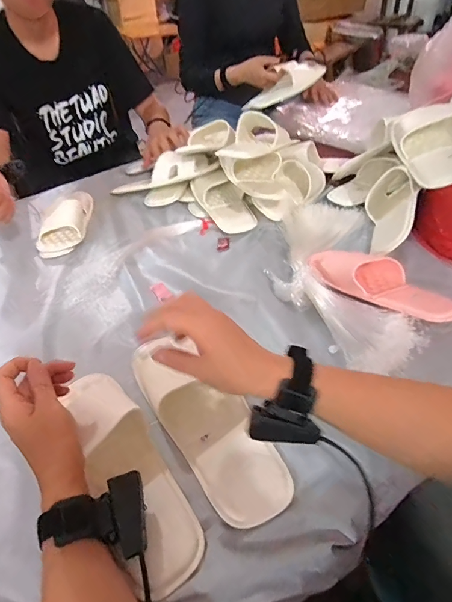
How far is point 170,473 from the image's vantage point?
426 mm

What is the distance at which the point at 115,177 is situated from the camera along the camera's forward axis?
0.987 m

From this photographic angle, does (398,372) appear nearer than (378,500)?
No

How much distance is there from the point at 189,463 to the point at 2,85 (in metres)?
1.101

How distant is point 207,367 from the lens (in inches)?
14.38

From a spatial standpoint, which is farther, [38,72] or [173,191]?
[38,72]

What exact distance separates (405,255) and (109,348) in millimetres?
514

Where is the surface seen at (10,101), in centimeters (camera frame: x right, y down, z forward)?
(-59.7, -55.3, 102.0)

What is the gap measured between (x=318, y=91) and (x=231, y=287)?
948 millimetres

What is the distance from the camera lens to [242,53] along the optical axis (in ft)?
4.633

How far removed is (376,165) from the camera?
0.844 m

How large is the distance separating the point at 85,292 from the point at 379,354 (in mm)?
471

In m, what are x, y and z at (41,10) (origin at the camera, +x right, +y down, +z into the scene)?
(-0.465, -0.732, 0.929)

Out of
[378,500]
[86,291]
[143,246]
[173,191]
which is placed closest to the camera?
[378,500]

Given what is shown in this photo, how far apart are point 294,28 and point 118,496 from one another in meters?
1.579

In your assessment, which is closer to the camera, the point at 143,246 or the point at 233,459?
the point at 233,459

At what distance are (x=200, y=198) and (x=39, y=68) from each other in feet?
2.225

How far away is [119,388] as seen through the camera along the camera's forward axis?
0.491m

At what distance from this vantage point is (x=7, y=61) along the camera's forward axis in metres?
0.995

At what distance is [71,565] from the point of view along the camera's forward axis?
0.317 m

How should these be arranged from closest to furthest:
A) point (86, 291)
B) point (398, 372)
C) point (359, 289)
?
point (398, 372) < point (359, 289) < point (86, 291)

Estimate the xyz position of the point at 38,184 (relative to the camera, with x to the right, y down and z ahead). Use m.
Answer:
(-0.573, -0.355, 1.137)

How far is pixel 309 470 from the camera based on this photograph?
0.425 meters
